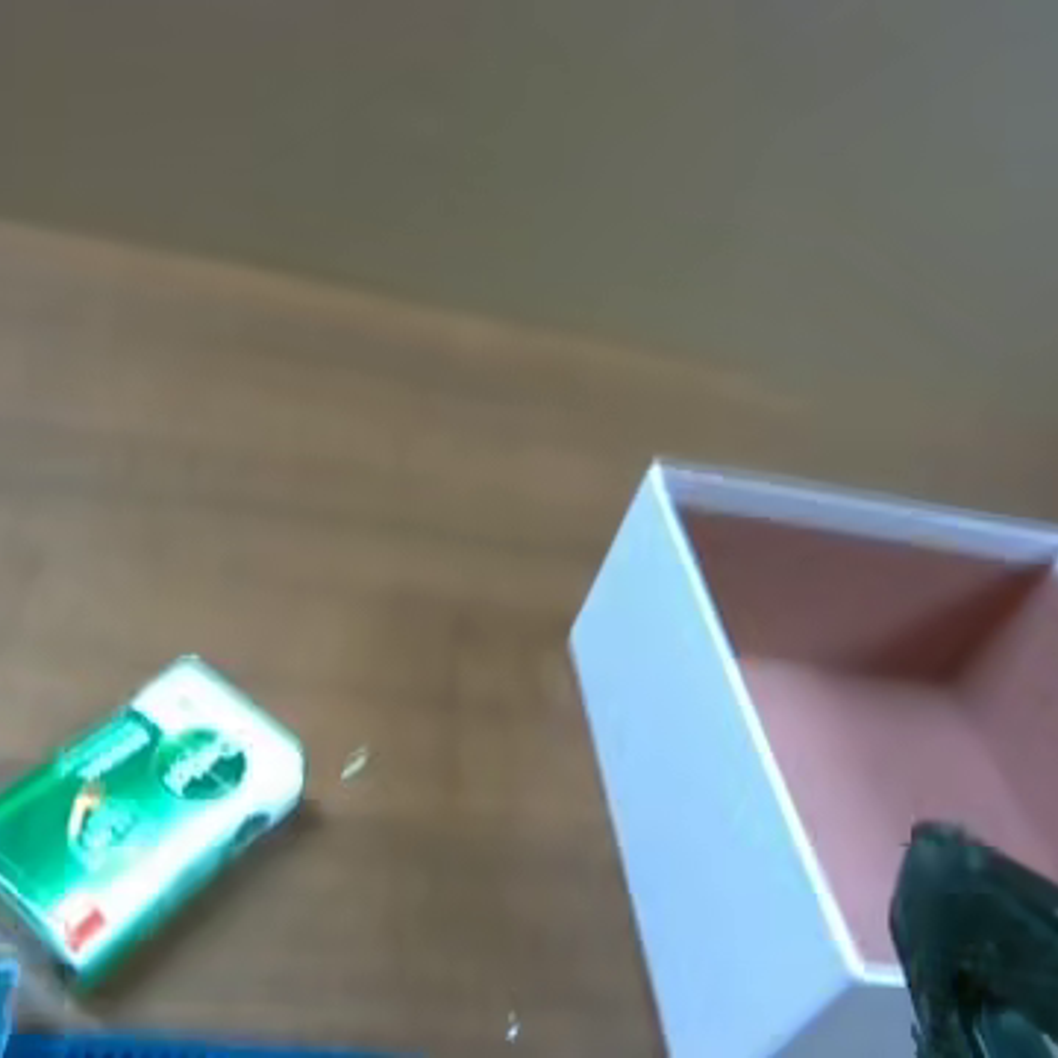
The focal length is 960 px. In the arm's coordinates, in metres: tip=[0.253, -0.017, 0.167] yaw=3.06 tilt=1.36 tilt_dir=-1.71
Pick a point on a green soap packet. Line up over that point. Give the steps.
Green soap packet: pixel (110, 833)
Spot straight below the gripper: below the image
Error right in the image ≈ -0.053 m
Error up in the image ≈ 0.097 m
Image right, in the arm's axes = (cos(yaw), sin(yaw)) = (cos(3.06), sin(3.06)) = (-0.997, 0.082)
Image up, in the arm's axes = (-sin(yaw), cos(yaw)) = (-0.082, -0.997)
Move = error right · image right + error up · image up = -0.053 · (-0.997, 0.082) + 0.097 · (-0.082, -0.997) = (0.045, -0.101) m
Goal = tip + move = (0.253, -0.017) + (0.045, -0.101) = (0.298, -0.118) m
Distance to move = √(0.045² + (-0.101)²) = 0.111 m
Lined up already (within 0.02 m)? 0.111 ≥ 0.02, so no
